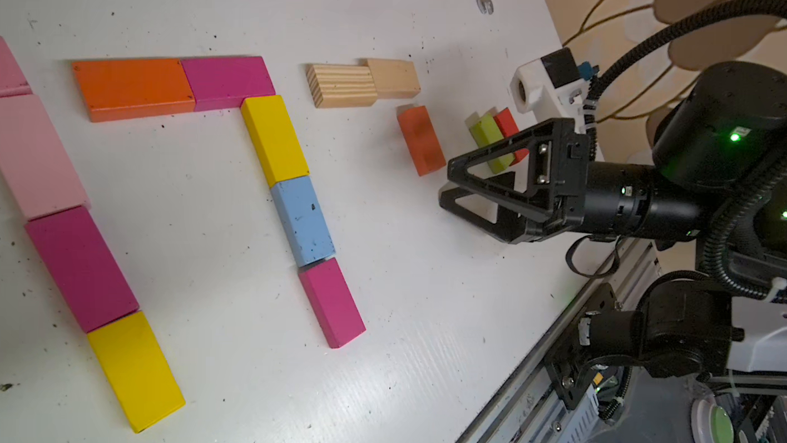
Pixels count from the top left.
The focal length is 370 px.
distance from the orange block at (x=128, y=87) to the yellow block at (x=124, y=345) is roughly 0.15 meters
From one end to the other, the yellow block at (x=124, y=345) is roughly 0.06 meters.
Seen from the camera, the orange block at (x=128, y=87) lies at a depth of 0.23 meters.
